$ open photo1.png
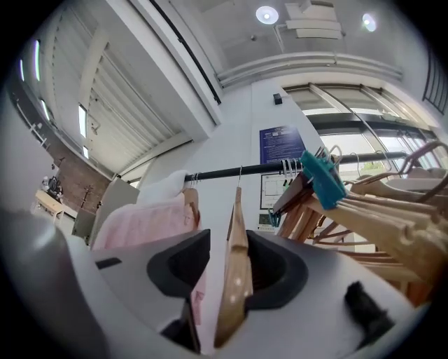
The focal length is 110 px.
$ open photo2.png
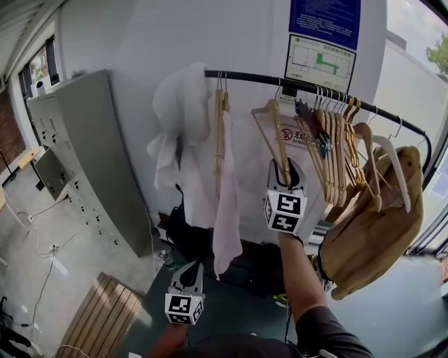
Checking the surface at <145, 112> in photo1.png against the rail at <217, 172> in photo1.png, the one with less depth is the rail at <217, 172> in photo1.png.
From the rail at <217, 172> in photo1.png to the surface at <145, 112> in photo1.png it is 1.85m.
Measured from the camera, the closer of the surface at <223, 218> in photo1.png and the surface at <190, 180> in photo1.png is the surface at <190, 180> in photo1.png.
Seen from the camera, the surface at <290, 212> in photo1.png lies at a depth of 0.22m.
